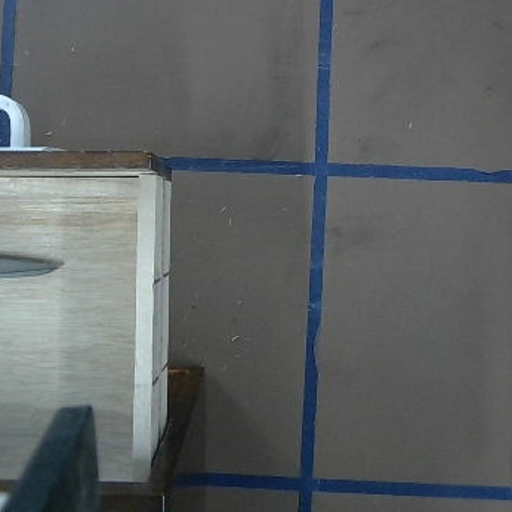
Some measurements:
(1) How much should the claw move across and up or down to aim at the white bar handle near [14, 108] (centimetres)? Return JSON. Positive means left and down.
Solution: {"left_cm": 14.2, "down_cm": -6.9}
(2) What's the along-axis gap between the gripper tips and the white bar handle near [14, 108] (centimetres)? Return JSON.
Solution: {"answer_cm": 22.0}
